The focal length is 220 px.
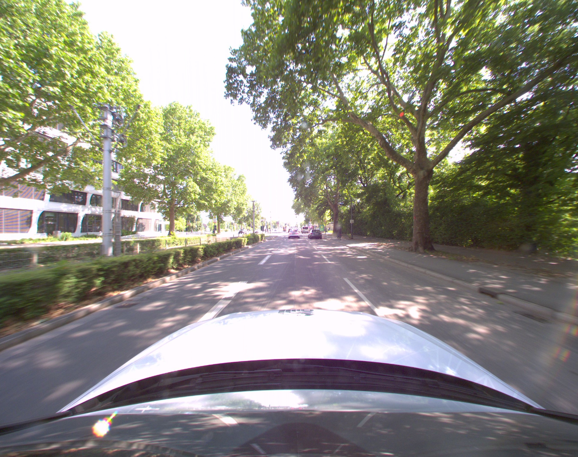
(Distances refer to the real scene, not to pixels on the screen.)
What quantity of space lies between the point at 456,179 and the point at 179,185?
4169 centimetres

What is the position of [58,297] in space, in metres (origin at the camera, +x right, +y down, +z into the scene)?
(-4.58, 1.36, 4.22)

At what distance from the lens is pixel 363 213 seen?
3121 centimetres

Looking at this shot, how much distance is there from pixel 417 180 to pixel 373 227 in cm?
1639

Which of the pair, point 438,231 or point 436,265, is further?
point 438,231

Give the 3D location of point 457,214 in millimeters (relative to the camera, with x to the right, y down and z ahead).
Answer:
(10358, -800, 13656)

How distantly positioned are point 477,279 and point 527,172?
7.71m

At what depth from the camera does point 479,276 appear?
633 cm

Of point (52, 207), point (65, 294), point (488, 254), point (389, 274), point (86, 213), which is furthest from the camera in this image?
point (86, 213)

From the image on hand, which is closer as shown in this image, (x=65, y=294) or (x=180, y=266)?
(x=65, y=294)

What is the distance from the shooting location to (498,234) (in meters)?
11.3

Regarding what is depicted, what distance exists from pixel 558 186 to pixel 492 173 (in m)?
3.12

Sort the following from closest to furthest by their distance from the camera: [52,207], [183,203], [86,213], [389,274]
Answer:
1. [389,274]
2. [52,207]
3. [86,213]
4. [183,203]

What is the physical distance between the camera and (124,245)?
10.4 meters

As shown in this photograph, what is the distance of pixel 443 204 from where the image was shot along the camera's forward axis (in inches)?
574

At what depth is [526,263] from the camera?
7.94 meters

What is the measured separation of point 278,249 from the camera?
1660 cm

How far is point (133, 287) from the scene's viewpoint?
5.85 m

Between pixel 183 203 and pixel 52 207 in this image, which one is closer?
pixel 52 207

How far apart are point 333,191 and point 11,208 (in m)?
44.5

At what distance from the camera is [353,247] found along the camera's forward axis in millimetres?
16938

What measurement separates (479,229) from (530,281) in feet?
26.4

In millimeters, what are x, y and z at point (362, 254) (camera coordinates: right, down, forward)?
(4361, 1659, 13595)
